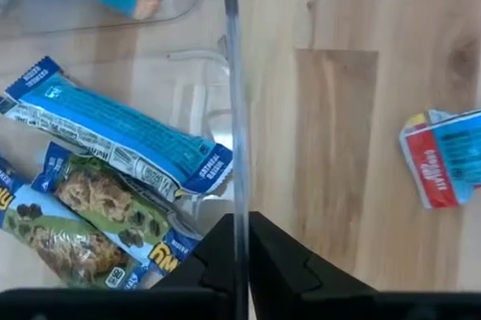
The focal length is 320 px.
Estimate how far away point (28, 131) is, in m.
0.20
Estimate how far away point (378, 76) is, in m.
0.16
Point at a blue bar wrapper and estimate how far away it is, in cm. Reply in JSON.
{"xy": [174, 160], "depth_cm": 16.1}
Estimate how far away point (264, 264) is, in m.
0.08
